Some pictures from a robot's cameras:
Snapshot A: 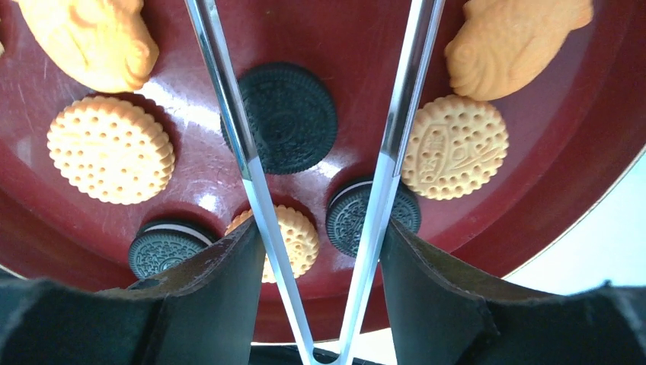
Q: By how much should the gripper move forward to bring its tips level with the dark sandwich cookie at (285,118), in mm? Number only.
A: 17
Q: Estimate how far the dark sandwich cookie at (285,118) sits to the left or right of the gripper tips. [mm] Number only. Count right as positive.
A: -14
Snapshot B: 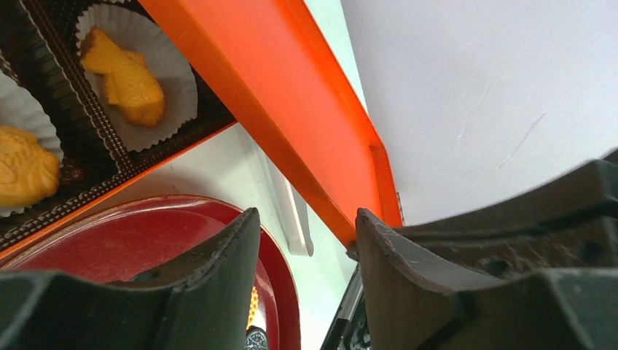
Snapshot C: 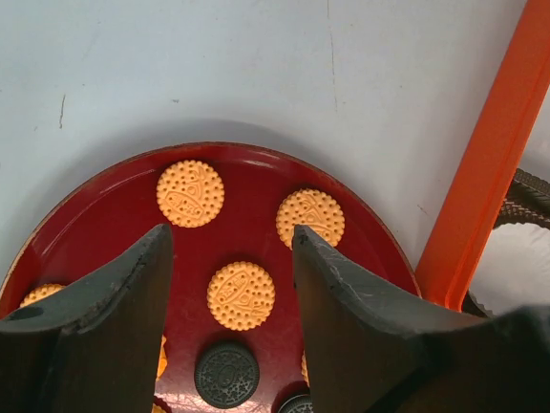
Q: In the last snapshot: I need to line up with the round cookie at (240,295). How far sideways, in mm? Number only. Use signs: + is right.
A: 5
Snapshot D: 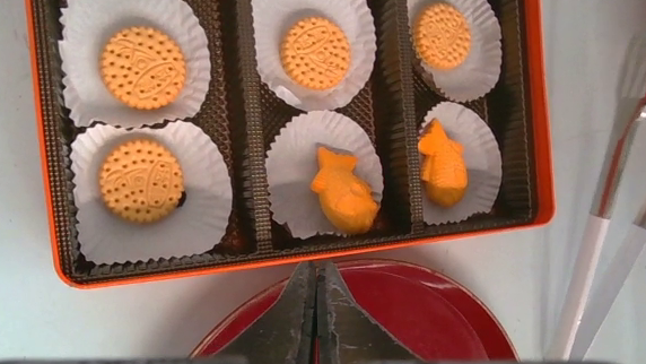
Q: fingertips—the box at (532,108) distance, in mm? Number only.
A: 269
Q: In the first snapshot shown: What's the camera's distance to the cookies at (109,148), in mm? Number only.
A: 131
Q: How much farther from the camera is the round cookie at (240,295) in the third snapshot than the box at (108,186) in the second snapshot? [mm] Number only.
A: 131
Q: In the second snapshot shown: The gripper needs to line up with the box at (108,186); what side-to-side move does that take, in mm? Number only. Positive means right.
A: -101
